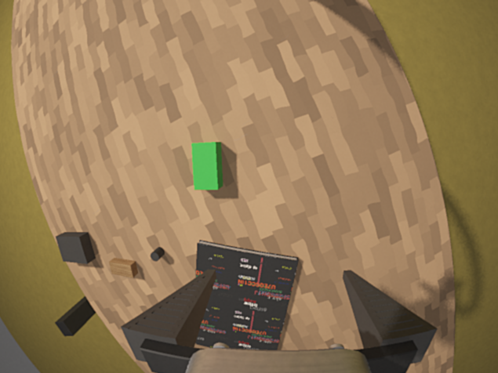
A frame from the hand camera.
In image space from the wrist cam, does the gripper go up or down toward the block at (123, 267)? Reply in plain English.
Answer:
It has to go down to point at the block at (123, 267).
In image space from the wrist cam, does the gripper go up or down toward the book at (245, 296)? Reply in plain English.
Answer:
It has to go down to point at the book at (245, 296).
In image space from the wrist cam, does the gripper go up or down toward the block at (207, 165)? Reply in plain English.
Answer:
It has to go up to point at the block at (207, 165).
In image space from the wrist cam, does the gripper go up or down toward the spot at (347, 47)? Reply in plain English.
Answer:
It has to go up to point at the spot at (347, 47).
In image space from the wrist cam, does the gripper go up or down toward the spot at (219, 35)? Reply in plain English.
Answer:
It has to go up to point at the spot at (219, 35).
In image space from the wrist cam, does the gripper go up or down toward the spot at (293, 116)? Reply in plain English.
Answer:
It has to go up to point at the spot at (293, 116).
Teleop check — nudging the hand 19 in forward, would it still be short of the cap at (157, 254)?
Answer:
no
